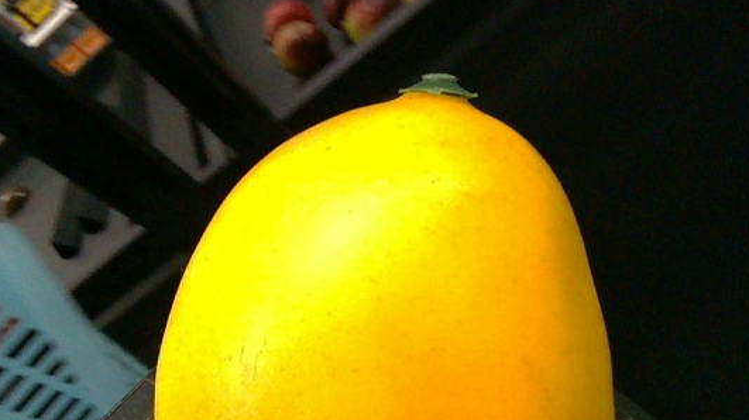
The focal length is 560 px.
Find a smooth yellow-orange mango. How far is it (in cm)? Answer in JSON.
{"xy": [390, 361], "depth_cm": 6.1}
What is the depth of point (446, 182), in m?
0.066
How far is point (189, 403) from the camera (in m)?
0.068
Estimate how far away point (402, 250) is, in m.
0.063
